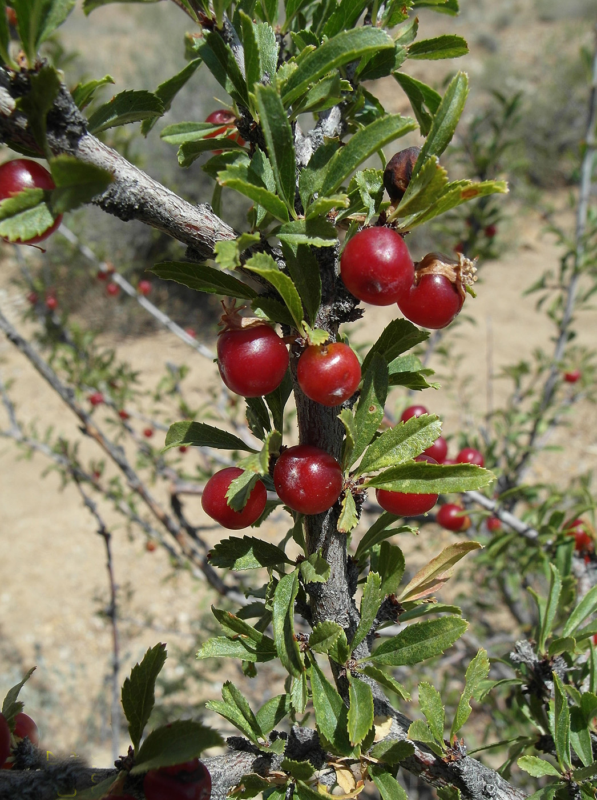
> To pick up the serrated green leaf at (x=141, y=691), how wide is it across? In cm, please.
0.6
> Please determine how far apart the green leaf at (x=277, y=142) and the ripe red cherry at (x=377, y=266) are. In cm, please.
2.3
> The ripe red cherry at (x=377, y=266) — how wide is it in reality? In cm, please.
1.2
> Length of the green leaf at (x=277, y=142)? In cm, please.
1.9
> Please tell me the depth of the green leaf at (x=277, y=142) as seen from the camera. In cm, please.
9.6
